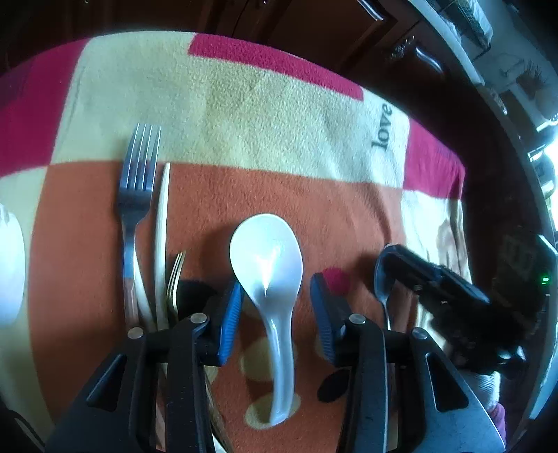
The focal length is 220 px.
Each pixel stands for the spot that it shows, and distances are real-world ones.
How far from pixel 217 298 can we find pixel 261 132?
0.121 metres

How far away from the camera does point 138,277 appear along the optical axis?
10.0 cm

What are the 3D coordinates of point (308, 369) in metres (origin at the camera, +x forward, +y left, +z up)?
(0.126, -0.023, -0.099)

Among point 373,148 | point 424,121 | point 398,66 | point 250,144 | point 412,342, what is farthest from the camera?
point 424,121

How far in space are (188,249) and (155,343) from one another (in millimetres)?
63

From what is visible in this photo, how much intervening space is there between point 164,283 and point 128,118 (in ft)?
0.377

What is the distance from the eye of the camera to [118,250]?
0.332ft

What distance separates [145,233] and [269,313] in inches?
3.44

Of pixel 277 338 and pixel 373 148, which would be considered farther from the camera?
pixel 373 148

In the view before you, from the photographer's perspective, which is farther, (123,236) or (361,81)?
(361,81)

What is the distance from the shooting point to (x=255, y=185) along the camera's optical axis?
0.150 meters

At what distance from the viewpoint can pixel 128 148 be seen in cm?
10.9

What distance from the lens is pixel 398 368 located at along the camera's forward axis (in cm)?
6.1

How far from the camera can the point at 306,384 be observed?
0.122 m

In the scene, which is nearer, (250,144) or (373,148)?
(250,144)

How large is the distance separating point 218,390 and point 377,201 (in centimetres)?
21.1

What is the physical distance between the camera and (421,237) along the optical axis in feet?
0.759

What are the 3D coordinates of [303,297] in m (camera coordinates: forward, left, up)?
(0.142, -0.019, -0.048)

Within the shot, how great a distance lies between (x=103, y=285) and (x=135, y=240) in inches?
1.36

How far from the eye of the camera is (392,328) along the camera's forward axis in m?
0.167

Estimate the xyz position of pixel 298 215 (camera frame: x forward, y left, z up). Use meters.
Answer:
(0.159, -0.017, 0.010)

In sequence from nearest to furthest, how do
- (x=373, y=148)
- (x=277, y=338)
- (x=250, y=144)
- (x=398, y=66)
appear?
1. (x=277, y=338)
2. (x=250, y=144)
3. (x=373, y=148)
4. (x=398, y=66)

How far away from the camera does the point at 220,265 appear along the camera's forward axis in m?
0.126
